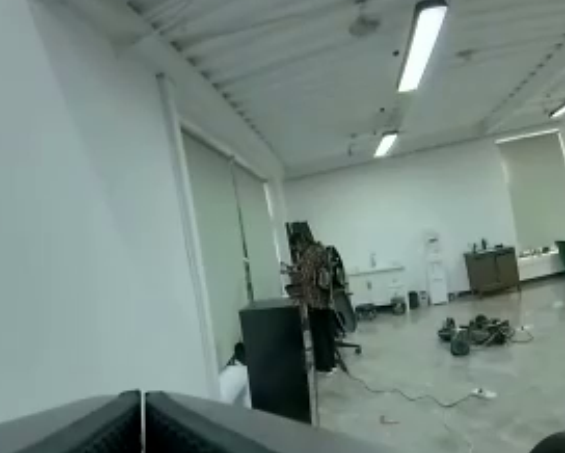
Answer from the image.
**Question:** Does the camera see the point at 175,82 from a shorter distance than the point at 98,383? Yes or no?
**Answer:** no

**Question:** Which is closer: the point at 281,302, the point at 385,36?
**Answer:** point at 281,302

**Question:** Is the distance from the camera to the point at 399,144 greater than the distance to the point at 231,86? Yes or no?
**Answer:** yes

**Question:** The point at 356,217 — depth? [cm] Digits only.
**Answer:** 585

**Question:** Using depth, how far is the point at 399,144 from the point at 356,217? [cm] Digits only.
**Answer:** 143

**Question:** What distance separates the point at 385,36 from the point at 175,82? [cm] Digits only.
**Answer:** 175

